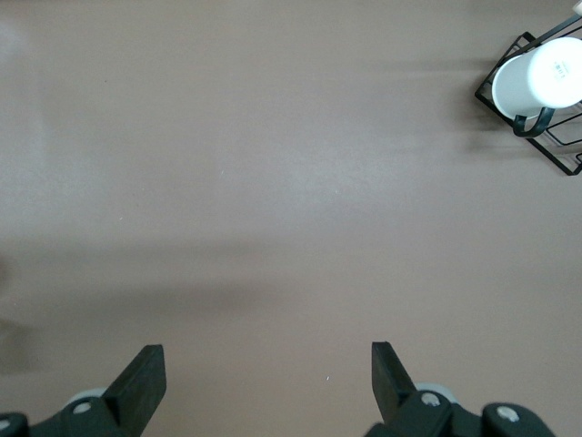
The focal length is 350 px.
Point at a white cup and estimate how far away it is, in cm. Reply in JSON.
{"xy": [542, 77], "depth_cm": 43.1}
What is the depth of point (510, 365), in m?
0.613
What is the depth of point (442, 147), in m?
0.587
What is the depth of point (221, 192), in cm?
58.2
